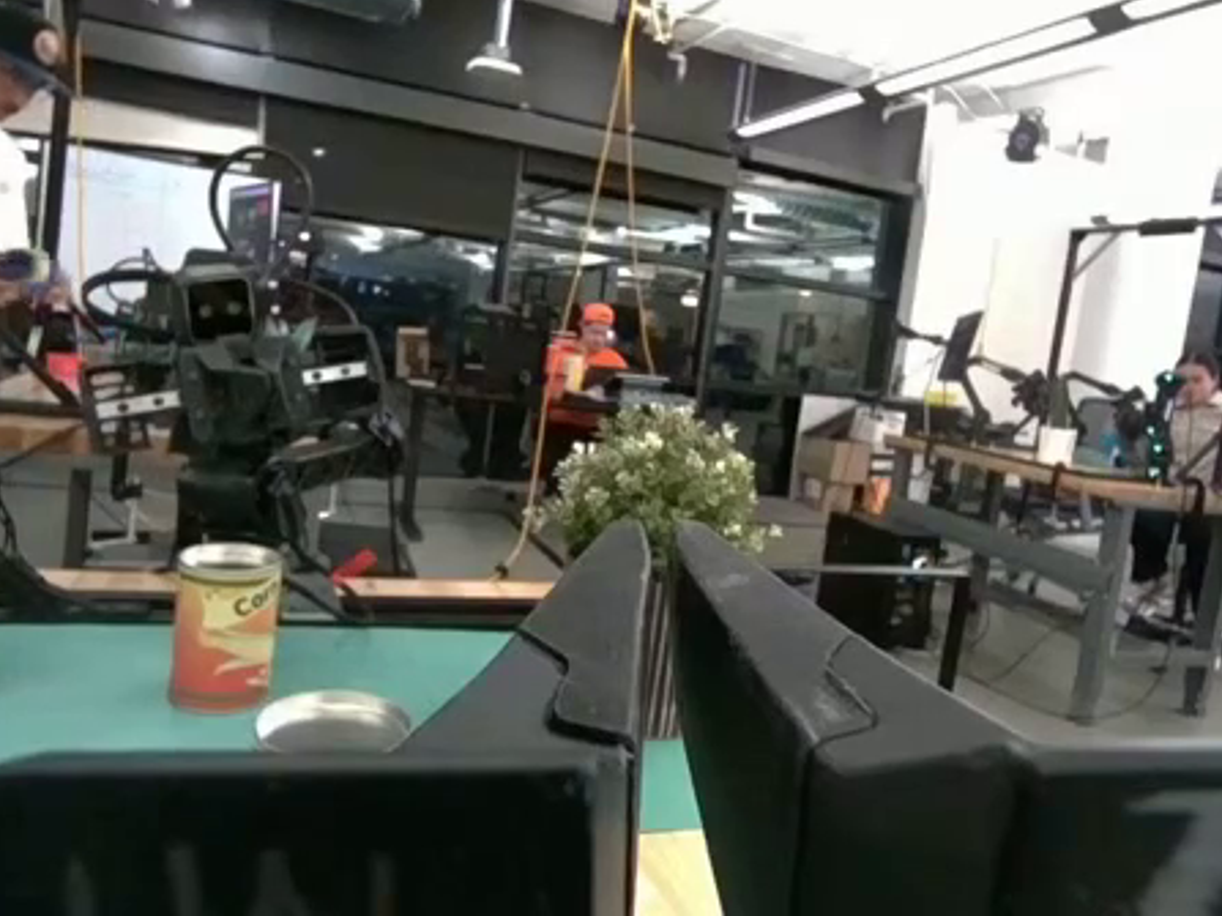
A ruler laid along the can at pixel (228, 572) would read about 0.089 metres.
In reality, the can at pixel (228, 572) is 0.051 metres wide.
